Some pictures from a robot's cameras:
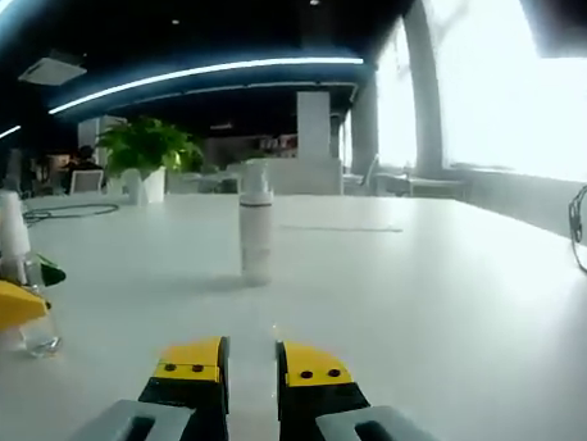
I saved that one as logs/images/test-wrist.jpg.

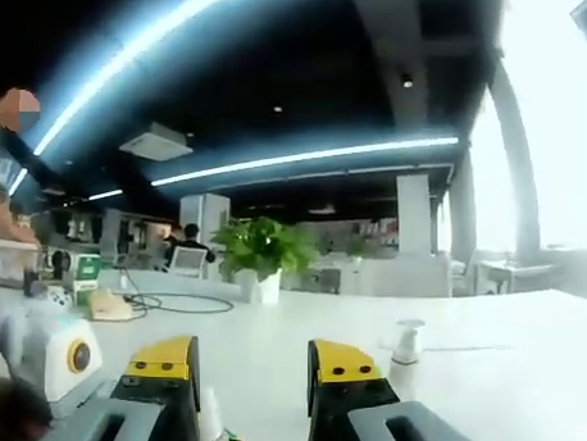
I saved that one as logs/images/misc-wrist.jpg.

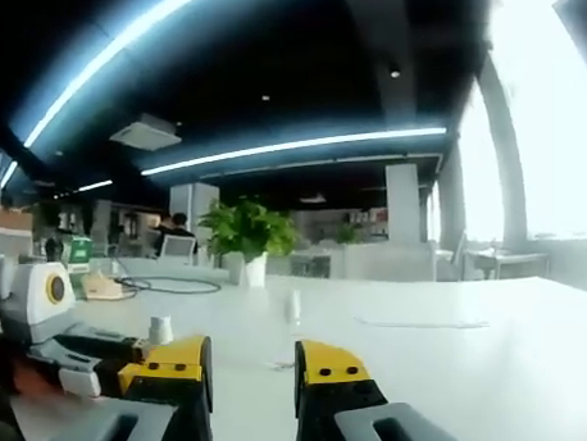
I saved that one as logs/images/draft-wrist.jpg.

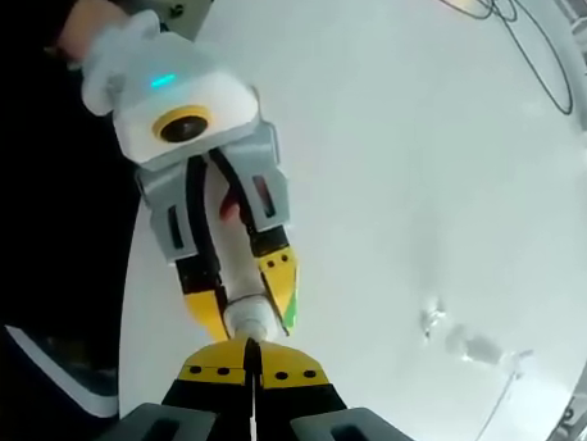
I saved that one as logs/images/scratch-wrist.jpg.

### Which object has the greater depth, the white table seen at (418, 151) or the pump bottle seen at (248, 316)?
The white table

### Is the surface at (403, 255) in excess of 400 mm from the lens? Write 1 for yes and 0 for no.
0

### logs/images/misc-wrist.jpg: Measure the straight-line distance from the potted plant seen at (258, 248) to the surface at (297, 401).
626 mm

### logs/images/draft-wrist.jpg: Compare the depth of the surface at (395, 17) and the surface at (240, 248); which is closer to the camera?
The surface at (240, 248)

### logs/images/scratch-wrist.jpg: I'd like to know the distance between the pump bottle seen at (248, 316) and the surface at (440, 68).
359 mm

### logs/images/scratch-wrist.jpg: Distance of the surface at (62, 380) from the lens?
233 mm

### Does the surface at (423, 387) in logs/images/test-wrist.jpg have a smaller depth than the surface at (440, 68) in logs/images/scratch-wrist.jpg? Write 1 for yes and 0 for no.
1

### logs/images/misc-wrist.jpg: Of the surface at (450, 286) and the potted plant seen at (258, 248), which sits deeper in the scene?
The surface at (450, 286)

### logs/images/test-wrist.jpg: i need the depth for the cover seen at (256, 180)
254 mm

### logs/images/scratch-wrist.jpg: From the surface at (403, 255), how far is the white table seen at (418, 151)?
111 mm

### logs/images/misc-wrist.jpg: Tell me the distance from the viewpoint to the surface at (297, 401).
300 mm

